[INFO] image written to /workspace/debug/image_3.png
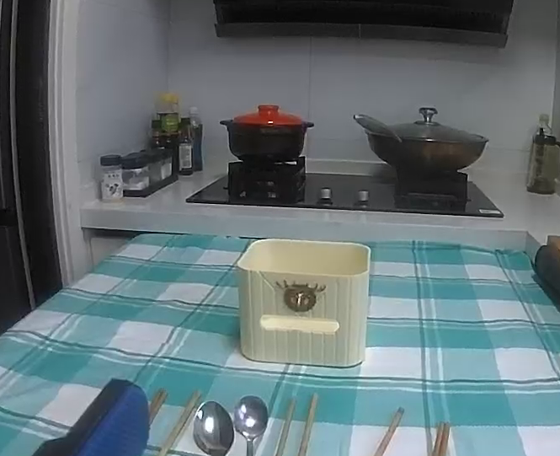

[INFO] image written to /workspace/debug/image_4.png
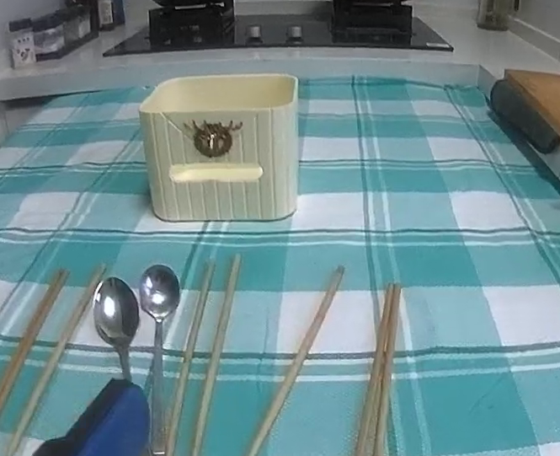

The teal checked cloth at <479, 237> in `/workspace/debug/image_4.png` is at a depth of 0.51 m.
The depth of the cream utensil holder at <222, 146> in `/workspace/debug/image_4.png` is 0.51 m.
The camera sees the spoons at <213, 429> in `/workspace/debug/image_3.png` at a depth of 0.49 m.
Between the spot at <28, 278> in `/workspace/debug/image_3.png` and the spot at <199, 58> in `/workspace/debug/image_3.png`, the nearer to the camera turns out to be the spot at <28, 278> in `/workspace/debug/image_3.png`.
